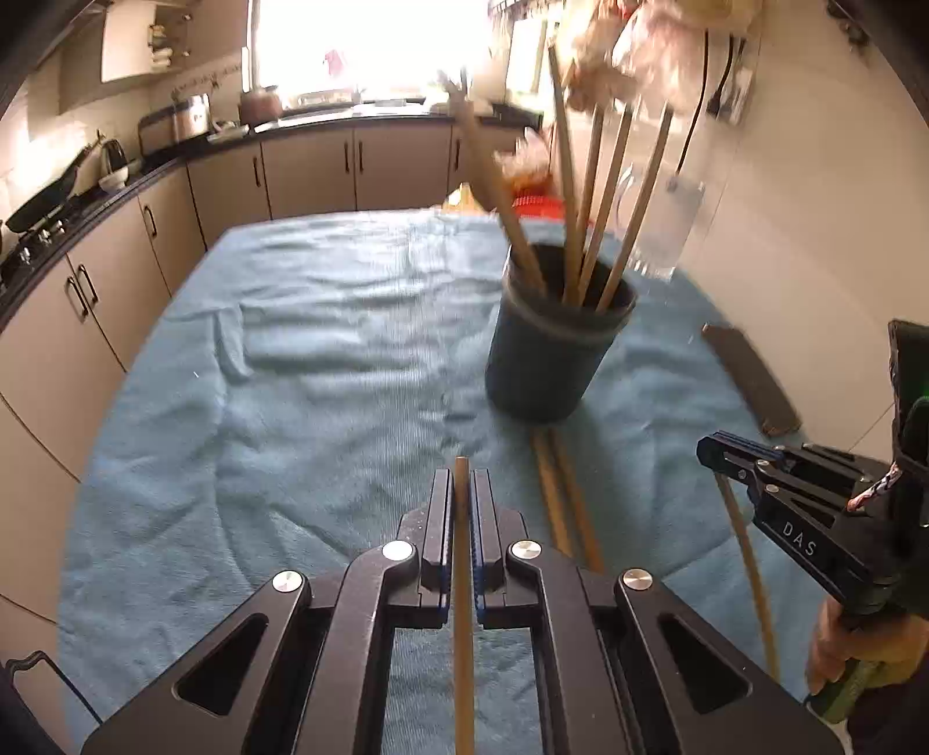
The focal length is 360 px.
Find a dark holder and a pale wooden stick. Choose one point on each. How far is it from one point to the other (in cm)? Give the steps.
Dark holder: pixel (550, 347), depth ≈ 19.6 cm
Pale wooden stick: pixel (650, 179), depth ≈ 17.7 cm
Difference across the image ≈ 13.1 cm
Depth difference = 19.6 − 17.7 = 1.9 cm
Total distance = √(difference across the image² + depth difference²) = √(13.1² + 1.9²) = 13.2 cm
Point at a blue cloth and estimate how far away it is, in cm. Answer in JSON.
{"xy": [298, 394], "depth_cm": 24.4}
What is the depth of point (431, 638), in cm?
14.9
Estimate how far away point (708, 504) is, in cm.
21.2
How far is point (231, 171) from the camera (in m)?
1.01
